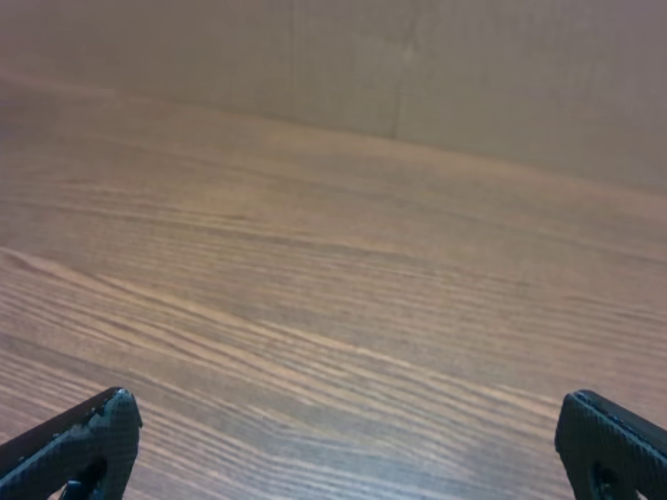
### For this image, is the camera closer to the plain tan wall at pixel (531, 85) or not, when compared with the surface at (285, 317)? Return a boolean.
False

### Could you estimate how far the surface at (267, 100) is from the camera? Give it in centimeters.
About 63.9 centimeters.

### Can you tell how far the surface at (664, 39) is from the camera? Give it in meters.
About 0.457 meters.

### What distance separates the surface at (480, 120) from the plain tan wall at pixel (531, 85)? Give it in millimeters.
About 70 millimeters.

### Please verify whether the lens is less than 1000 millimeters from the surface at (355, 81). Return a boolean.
True

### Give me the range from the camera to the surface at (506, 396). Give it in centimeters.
About 29.0 centimeters.

